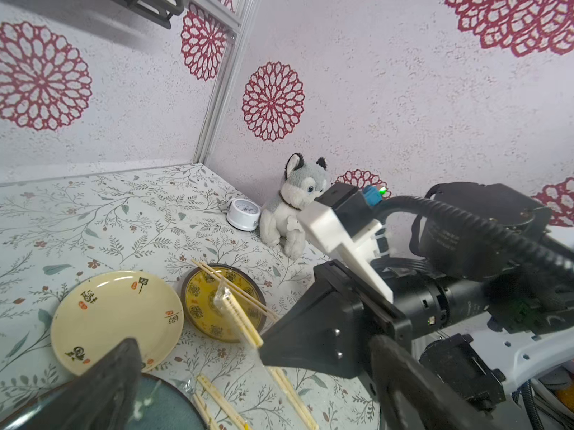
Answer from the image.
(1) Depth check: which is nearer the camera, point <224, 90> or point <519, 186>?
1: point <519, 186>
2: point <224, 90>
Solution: 1
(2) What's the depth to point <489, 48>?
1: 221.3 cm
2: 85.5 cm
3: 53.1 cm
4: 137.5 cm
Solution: 3
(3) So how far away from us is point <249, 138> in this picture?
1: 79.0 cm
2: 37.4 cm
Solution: 1
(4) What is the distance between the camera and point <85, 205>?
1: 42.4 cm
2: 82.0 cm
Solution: 1
